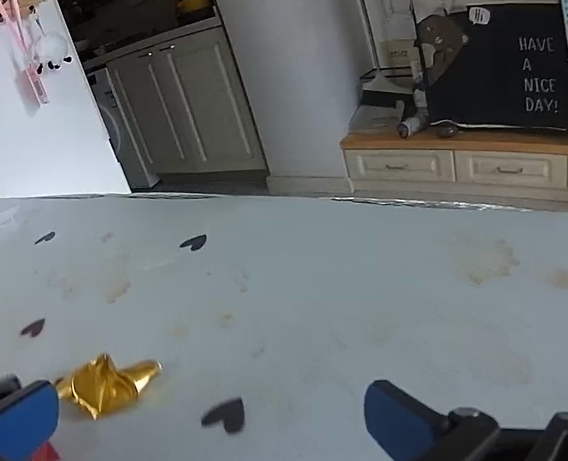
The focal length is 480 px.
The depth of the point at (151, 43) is 232.1cm.
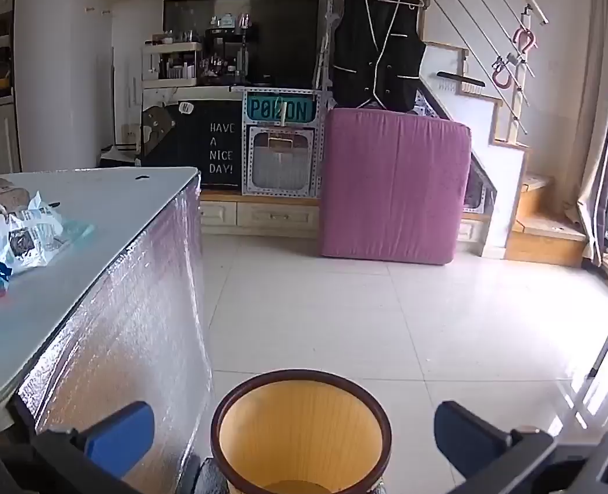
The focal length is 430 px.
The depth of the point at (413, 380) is 142.6cm.
